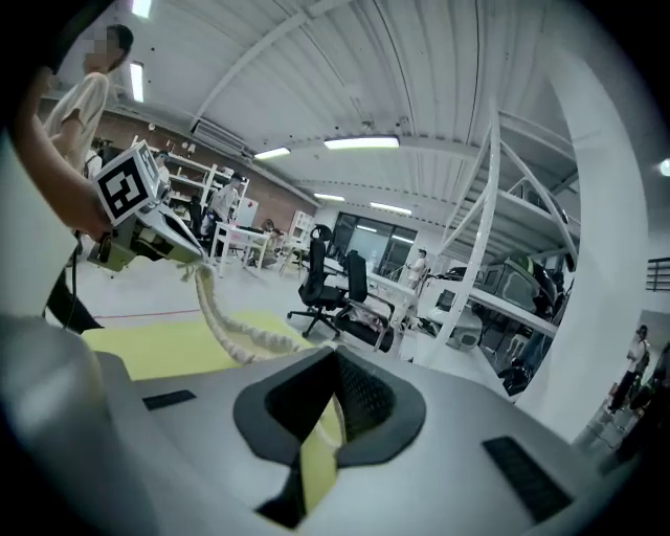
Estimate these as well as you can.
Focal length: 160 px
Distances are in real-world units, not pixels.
[INFO] est. distance pixel (193, 255) to pixel (464, 298): 2.4 feet.
[INFO] est. distance pixel (462, 200) to pixel (236, 170): 16.7 feet.
[INFO] est. distance pixel (426, 228) to pixel (361, 216): 6.8 feet.
[INFO] closer to camera (pixel (193, 255) vs pixel (236, 170)): Pixel (193, 255).
[INFO] estimated depth of pixel (464, 298): 1.5 feet.
[INFO] farther from lens, pixel (426, 228) or pixel (428, 164): Pixel (426, 228).
[INFO] pixel (462, 200) compared to pixel (361, 216), nearer: Pixel (462, 200).
